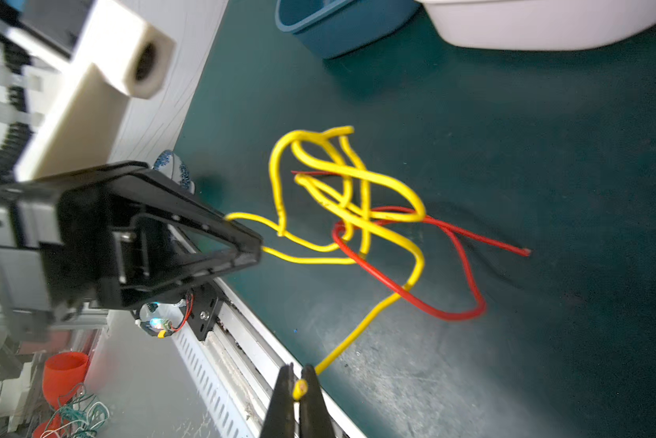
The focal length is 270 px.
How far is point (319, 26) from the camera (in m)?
0.264
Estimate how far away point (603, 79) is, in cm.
15.9
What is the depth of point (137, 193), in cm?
13.2
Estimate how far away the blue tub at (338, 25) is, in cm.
27.9
